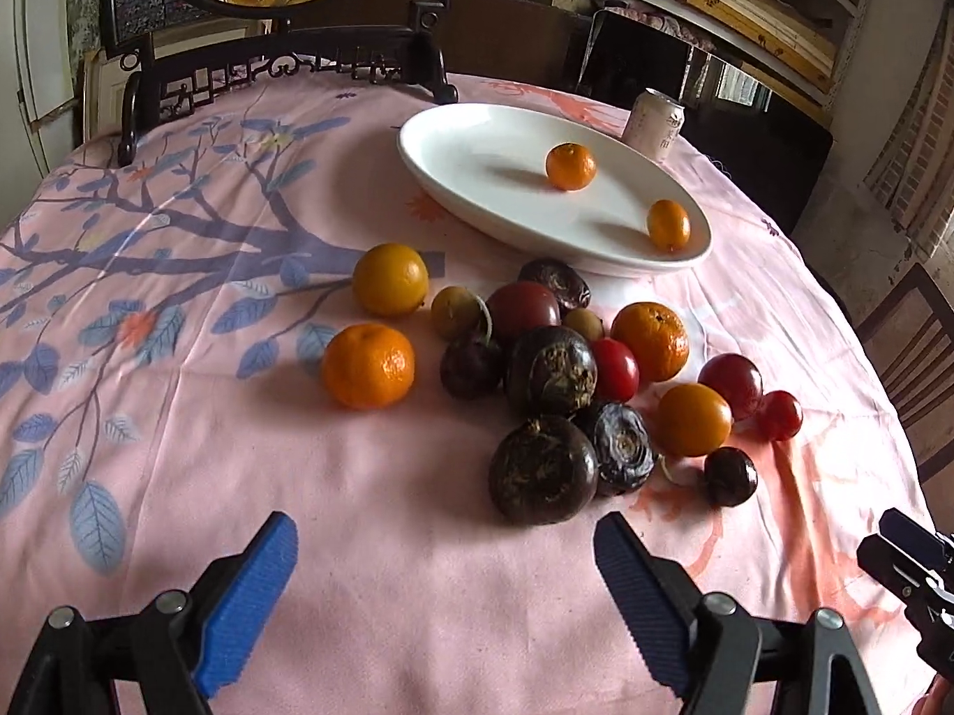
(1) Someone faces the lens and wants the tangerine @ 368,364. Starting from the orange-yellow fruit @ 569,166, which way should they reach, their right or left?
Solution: right
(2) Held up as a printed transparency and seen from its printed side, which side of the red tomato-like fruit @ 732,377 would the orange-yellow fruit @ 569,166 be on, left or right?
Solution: left
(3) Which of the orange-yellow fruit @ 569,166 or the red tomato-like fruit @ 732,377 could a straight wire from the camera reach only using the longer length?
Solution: the orange-yellow fruit
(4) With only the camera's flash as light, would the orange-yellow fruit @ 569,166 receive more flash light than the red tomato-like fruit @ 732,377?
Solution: no
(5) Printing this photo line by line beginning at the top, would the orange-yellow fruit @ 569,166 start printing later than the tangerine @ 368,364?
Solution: no
